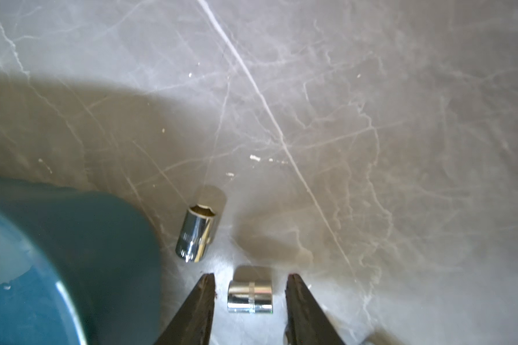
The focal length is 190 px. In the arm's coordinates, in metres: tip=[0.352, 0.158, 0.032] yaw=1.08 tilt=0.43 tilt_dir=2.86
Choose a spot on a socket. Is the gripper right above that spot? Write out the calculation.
Socket: at (250, 296)
Spot straight below the gripper: (249, 258)
Gap right in the image ≈ 0.001 m
Gap up in the image ≈ -0.019 m
Image right, in the arm's axes = (cos(yaw), sin(yaw)) = (cos(1.08), sin(1.08)) = (0.471, 0.882)
Image up, in the arm's axes = (-sin(yaw), cos(yaw)) = (-0.882, 0.471)
Move = gap right · image right + gap up · image up = 0.001 · (0.471, 0.882) + (-0.019) · (-0.882, 0.471) = (0.017, -0.008) m
New position = tip + move = (0.352, 0.158) + (0.017, -0.008) = (0.369, 0.150) m
Length of the move = √(0.017² + (-0.008)²) = 0.019 m
Lined up (within 0.02 m)? 0.019 < 0.02, so yes
